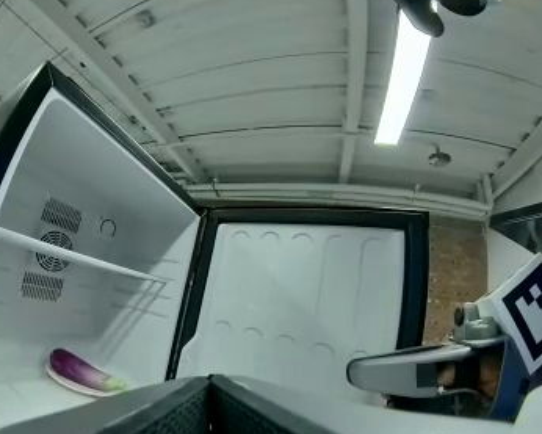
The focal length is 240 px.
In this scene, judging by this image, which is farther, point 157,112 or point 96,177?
point 157,112

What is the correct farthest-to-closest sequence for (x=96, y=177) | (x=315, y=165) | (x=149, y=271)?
1. (x=315, y=165)
2. (x=149, y=271)
3. (x=96, y=177)

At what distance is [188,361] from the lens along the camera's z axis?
0.322 metres

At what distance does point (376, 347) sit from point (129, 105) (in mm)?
2589

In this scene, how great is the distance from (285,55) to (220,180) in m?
2.181

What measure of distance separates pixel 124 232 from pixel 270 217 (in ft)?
1.107

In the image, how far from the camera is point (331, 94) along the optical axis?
2034mm

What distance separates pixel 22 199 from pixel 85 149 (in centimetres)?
15.1

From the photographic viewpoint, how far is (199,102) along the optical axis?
2.219 meters

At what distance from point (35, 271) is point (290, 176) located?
3.144 meters

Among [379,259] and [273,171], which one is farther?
[273,171]

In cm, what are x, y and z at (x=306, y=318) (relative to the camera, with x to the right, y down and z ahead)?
(5.9, 15.3, 34.9)

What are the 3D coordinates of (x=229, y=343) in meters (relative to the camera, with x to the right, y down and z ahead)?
(-0.062, 0.211, 0.354)

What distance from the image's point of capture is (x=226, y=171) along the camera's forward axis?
11.036 feet

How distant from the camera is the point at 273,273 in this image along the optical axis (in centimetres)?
39.1

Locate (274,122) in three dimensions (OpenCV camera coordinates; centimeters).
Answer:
(6.2, -95.0, 243.4)

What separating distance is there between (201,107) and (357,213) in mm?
2334

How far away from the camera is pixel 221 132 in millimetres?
2624

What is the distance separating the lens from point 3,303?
20.2 centimetres

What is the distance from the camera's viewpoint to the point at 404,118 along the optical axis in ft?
5.208

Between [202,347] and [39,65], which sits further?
[202,347]

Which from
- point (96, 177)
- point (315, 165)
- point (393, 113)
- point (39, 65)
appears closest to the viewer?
point (39, 65)

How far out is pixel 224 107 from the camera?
2.270m
